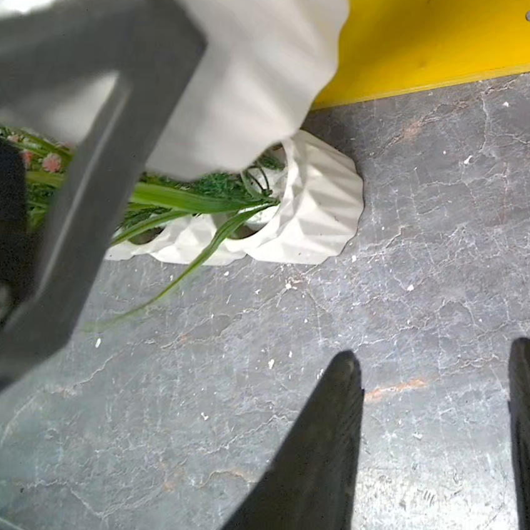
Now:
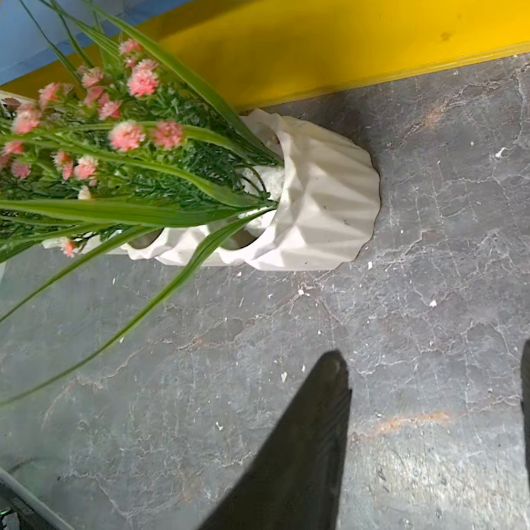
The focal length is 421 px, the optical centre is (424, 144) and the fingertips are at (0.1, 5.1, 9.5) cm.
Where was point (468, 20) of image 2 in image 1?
[442, 51]
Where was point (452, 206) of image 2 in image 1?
[426, 205]
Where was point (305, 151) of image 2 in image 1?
[304, 155]
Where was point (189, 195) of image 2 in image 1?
[213, 184]
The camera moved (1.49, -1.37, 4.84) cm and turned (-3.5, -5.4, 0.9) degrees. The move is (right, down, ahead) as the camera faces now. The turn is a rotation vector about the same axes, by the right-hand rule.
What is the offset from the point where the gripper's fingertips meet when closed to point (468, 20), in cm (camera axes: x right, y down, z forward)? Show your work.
Match in image 1: (442, 51)
Lens distortion: small
With the camera's turn undone = (442, 51) rotated by (3.5, 5.4, -0.9) degrees = (481, 22)
Shift in x = 481 - 468 = 13 px
Pixels from centre = 481 - 424 = 57 px
Depth = (focal length * move right - pixels from centre * move ahead) / shift = (421 * 1.49 - 57 * 4.84) / 13 = (627.29 - 275.88) / 13 = 351.41 / 13 = 27.0 cm
Right of the camera ~ 2.8 cm
Down from the camera ~ -7.4 cm
Offset = (right, down, depth) - fingertips = (2.8, -7.4, 27.0) - (0.1, 5.1, 9.5) = (2.7, -12.5, 17.5) cm
Between the fingers? no
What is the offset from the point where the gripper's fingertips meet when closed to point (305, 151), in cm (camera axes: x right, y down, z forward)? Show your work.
Match in image 1: (304, 155)
Lens distortion: small
With the camera's turn undone = (304, 155) rotated by (3.5, 5.4, -0.9) degrees = (346, 131)
Shift in x = 346 - 305 = 41 px
Pixels from centre = 346 - 424 = -78 px
Depth = (focal length * move right - pixels from centre * move ahead) / shift = (421 * 1.49 - (-78) * 4.84) / 41 = (627.29 - (-377.52)) / 41 = 1004.81 / 41 = 24.5 cm
Right of the camera = (x - centre x) * depth / focal length = (305 - 424) * 24.5 / 421 = -6.9 cm
Down from the camera = (y - centre y) * depth / focal length = (151 - 144) * 24.5 / 421 = 0.4 cm
Offset = (right, down, depth) - fingertips = (-6.9, 0.4, 24.5) - (0.1, 5.1, 9.5) = (-7.0, -4.7, 15.0) cm
Between the fingers? no
